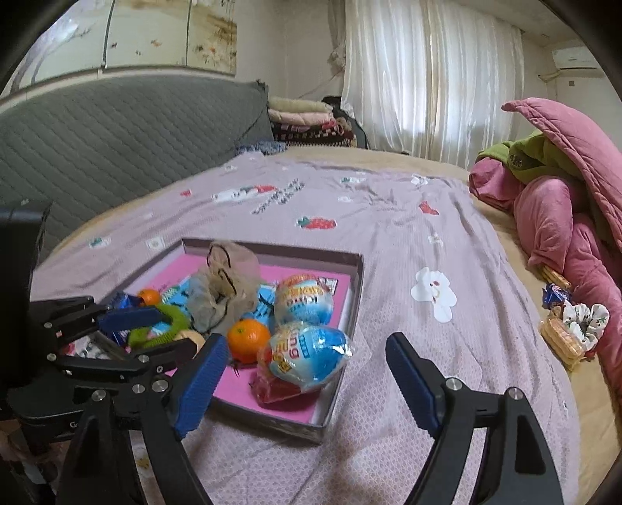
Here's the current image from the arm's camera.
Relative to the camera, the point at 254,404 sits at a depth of 16.1 cm.
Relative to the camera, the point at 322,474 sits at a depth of 11.3 cm.
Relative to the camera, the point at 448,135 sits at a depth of 194.8 cm.
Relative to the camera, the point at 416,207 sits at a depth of 51.2 cm.
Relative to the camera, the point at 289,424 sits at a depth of 12.6 cm.
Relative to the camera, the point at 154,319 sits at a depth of 17.4 cm.
